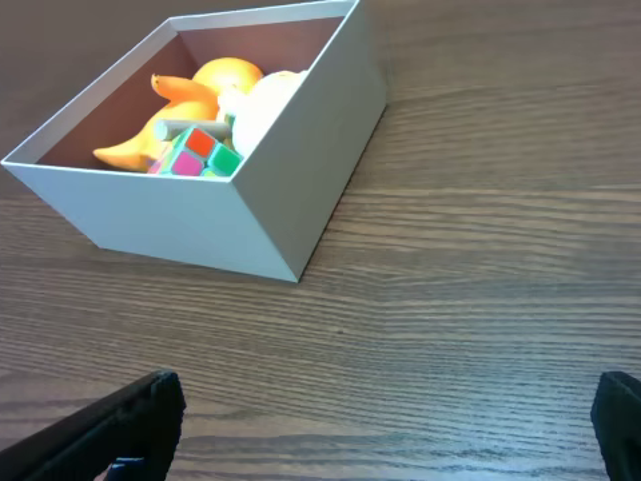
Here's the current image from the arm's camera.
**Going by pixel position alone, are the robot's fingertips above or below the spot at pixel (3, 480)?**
Above

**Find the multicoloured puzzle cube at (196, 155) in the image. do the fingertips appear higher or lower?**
Lower

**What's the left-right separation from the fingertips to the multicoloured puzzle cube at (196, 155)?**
Left by 118 mm

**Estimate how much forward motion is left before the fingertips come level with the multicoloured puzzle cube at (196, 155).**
Roughly 196 mm

